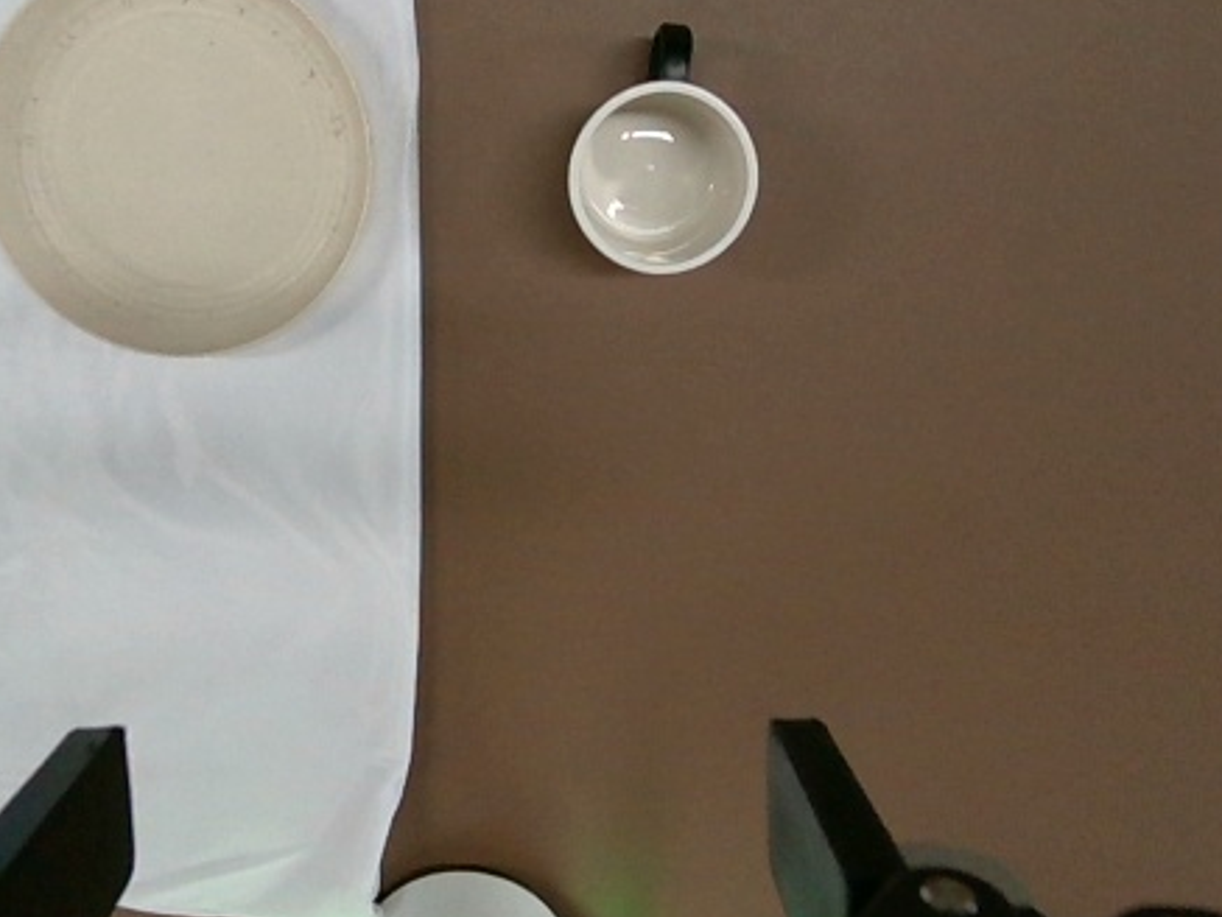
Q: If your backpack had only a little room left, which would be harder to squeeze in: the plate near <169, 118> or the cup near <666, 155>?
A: The plate.
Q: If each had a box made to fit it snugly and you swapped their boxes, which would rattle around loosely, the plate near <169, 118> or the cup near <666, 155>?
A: The cup.
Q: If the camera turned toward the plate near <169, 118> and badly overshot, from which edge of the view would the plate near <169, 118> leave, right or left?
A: Right.
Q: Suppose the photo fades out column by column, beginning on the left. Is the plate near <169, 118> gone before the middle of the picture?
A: Yes.
